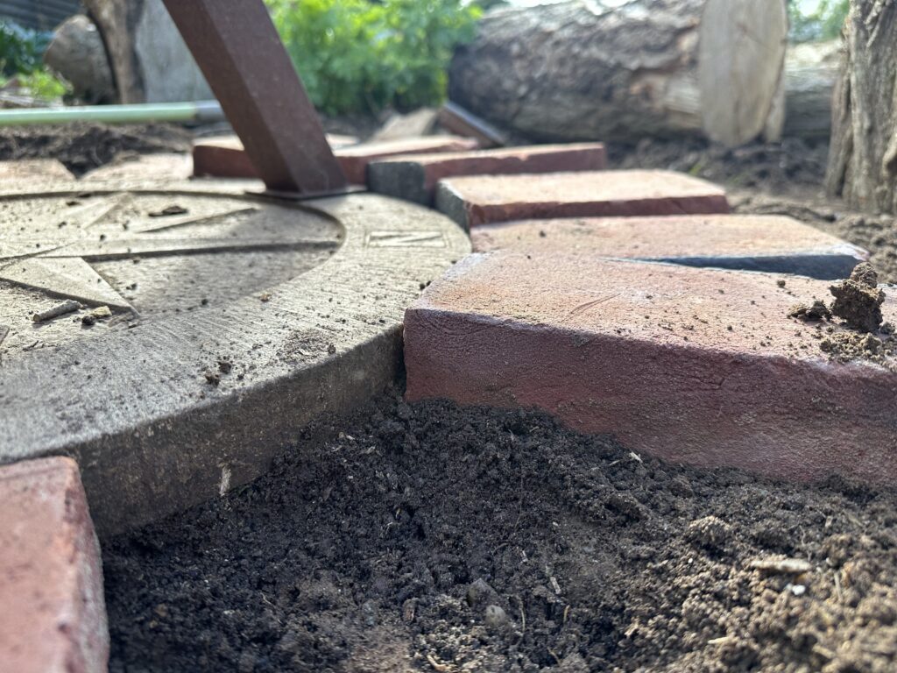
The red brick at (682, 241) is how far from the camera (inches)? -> 24.2
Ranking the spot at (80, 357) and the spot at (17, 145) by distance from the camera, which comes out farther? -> spot at (17, 145)
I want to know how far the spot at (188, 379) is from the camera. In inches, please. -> 18.7
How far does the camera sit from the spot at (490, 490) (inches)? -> 19.4
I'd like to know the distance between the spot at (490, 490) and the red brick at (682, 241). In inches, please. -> 7.6
